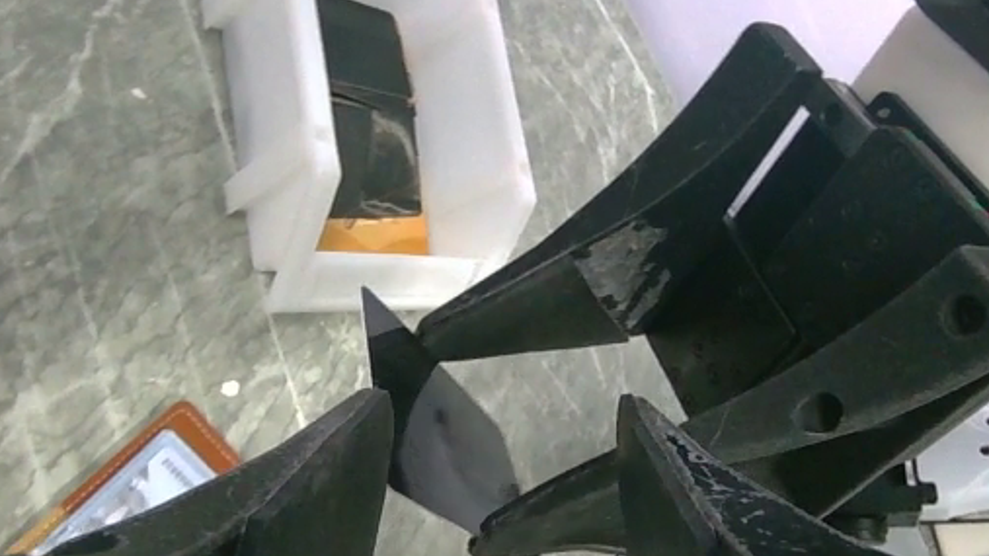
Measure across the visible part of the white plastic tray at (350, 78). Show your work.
True size ≈ 13.0 cm
Edges: (230, 94), (505, 59)
Size in pixels = √((505 − 230)² + (94 − 59)²) = 277 px
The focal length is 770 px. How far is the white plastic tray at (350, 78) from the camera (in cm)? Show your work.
Distance from the camera = focal length × true size / size in pixels = 770 × 13.0 / 277 = 36.1 cm
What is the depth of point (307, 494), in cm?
9.4
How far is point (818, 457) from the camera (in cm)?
17.3
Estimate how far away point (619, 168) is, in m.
0.58
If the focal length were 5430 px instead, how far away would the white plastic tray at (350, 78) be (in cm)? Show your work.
Distance from the camera = focal length × true size / size in pixels = 5430 × 13.0 / 277 = 254.8 cm
